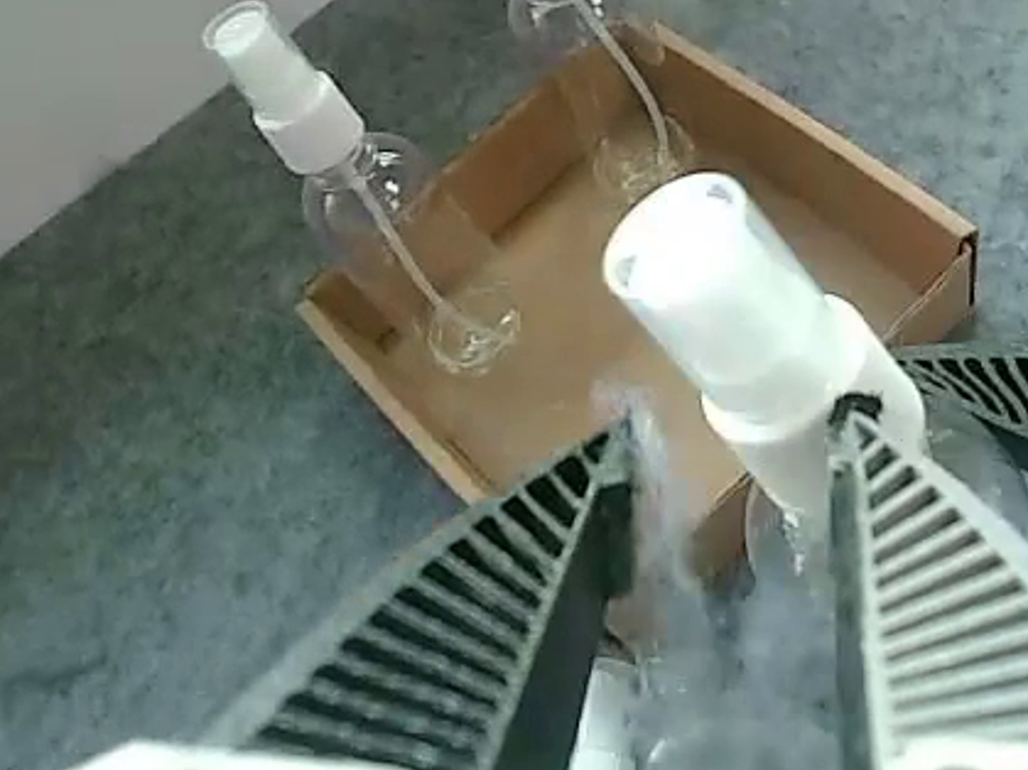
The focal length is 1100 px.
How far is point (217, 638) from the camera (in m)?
0.351
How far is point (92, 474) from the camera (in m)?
0.396
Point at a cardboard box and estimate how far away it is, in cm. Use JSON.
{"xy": [877, 239], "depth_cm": 34.7}
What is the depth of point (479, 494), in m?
0.304
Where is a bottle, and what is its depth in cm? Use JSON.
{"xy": [381, 214], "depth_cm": 31.2}
